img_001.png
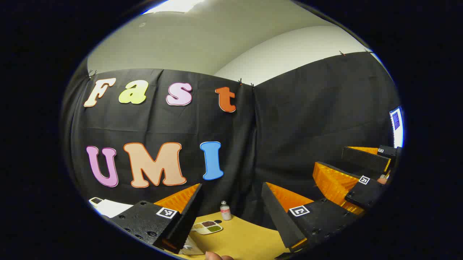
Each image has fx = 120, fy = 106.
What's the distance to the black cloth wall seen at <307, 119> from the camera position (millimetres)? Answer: 717 mm.
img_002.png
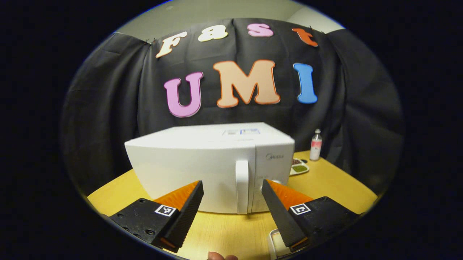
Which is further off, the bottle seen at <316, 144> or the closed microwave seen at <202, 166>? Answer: The bottle.
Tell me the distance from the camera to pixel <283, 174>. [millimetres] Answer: 201 mm.
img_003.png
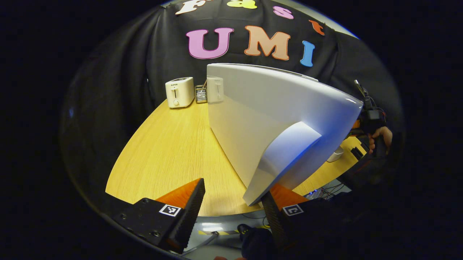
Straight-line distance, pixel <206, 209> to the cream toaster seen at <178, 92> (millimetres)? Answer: 560 mm.
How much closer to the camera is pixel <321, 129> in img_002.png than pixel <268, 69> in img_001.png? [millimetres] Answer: 780 mm.
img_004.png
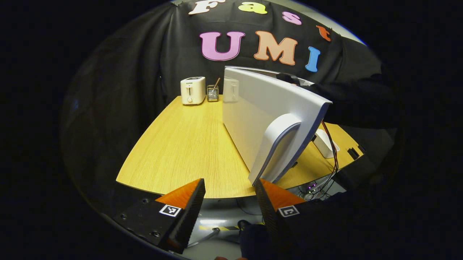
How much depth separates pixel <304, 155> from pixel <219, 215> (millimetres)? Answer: 333 mm.
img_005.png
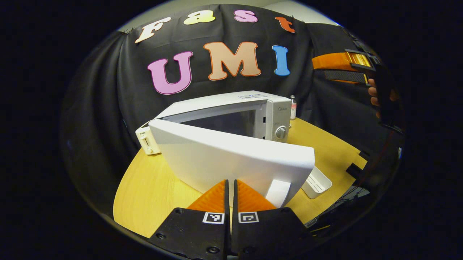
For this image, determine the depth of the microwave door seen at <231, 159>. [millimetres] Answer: 134 mm.
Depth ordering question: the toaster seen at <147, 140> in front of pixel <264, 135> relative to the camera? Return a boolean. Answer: False
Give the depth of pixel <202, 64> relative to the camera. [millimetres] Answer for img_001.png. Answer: 2074 mm.
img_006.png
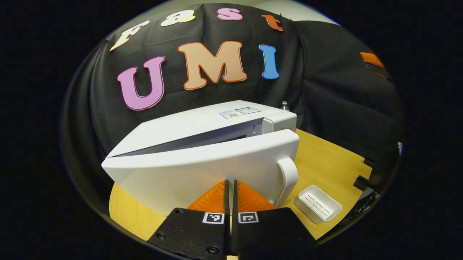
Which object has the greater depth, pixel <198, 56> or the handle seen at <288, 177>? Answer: Pixel <198, 56>.
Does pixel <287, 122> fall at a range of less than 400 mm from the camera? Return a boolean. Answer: True
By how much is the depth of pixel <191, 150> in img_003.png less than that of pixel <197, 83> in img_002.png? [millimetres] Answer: 296 mm.
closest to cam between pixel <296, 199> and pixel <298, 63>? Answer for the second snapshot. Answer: Pixel <296, 199>.
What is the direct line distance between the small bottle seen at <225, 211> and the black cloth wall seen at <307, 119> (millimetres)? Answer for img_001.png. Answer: 906 mm.
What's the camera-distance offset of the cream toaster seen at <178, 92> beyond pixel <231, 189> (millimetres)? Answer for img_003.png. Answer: 274 mm.
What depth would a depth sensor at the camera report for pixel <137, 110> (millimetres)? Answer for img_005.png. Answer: 596 mm.
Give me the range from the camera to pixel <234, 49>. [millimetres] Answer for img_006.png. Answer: 488 mm.
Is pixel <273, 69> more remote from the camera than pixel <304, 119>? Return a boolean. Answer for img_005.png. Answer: False
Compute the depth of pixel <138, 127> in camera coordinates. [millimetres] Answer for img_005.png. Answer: 635 mm.
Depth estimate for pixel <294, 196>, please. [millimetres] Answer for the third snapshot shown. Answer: 85 mm.
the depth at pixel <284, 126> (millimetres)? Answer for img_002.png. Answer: 631 mm.
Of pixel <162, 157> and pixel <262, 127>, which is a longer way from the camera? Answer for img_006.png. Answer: Pixel <262, 127>.
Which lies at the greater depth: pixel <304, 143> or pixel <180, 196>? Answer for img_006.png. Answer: Pixel <304, 143>.
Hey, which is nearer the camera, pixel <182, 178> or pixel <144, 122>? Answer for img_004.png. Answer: Pixel <182, 178>.
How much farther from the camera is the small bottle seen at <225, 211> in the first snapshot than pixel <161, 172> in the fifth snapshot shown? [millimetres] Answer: 157 mm.
